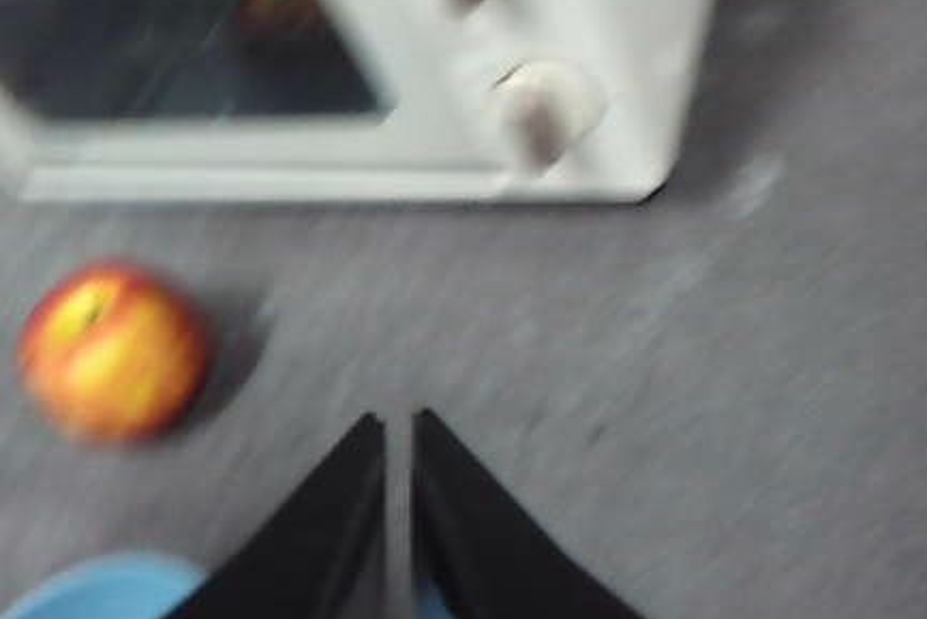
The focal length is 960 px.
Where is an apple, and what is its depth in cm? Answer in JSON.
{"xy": [112, 341], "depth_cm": 37.9}
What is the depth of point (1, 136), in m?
0.525
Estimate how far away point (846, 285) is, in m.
0.339
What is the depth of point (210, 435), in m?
0.406
